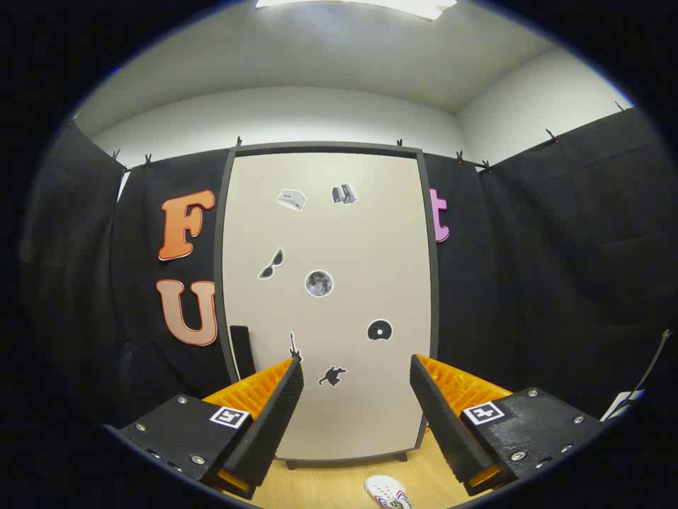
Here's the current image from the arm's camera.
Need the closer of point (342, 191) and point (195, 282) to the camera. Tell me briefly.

point (342, 191)

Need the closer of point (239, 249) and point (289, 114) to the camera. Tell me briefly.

point (239, 249)

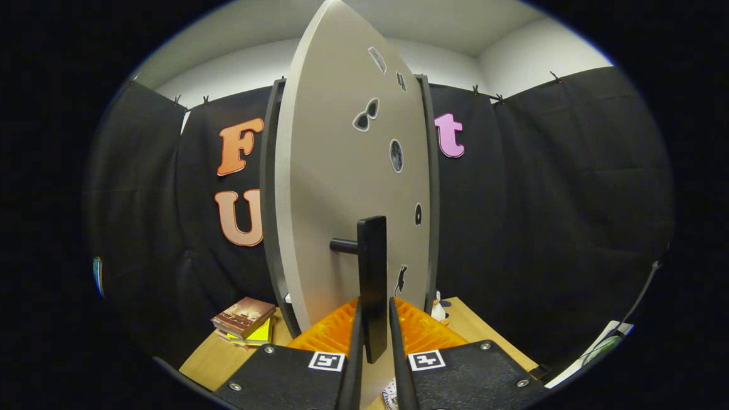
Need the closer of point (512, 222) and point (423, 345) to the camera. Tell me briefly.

point (423, 345)

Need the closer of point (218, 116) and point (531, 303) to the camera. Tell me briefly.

point (531, 303)

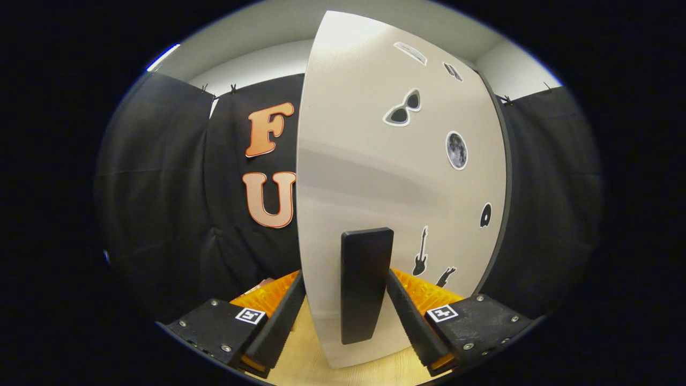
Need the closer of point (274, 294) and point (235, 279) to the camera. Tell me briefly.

point (274, 294)

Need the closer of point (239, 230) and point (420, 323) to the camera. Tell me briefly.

point (420, 323)

